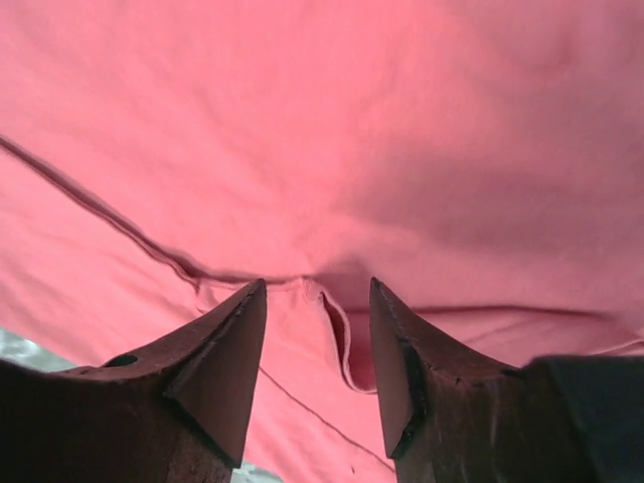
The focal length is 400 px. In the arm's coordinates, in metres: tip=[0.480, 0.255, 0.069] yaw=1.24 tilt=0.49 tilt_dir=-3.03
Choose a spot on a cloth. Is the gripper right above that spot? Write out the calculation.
Cloth: at (441, 148)
Spot straight below the gripper: (344, 233)
Offset right in the picture ≈ 0.042 m
Offset up in the picture ≈ 0.044 m
Picture right, in the arm's axes = (cos(yaw), sin(yaw)) = (cos(1.24), sin(1.24)) = (0.325, 0.946)
Picture up, in the arm's axes = (-sin(yaw), cos(yaw)) = (-0.946, 0.325)
Move = offset right * picture right + offset up * picture up = 0.042 * (0.325, 0.946) + 0.044 * (-0.946, 0.325) = (-0.028, 0.054) m
Target = tip + move = (0.480, 0.255) + (-0.028, 0.054) = (0.452, 0.309) m
Length of the move = sqrt((-0.028)^2 + 0.054^2) = 0.061 m
Lined up (within 0.02 m)? 0.061 >= 0.02, so no
